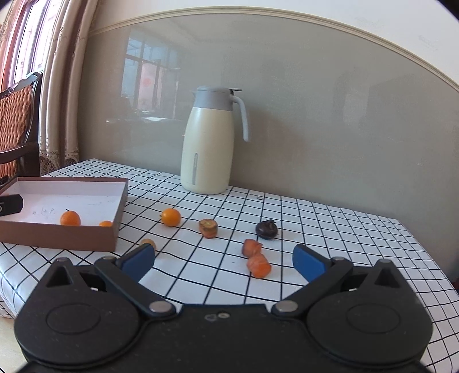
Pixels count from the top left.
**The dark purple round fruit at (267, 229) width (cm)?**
To grasp the dark purple round fruit at (267, 229), the gripper must open about 4.2 cm.

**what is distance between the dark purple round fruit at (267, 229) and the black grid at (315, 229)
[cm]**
The estimated distance from the black grid at (315, 229) to the dark purple round fruit at (267, 229) is 14.4 cm.

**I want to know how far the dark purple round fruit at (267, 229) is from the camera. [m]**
The distance between the lens and the dark purple round fruit at (267, 229) is 0.389 m.

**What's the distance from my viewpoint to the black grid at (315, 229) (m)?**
The range from the camera to the black grid at (315, 229) is 0.452 m.

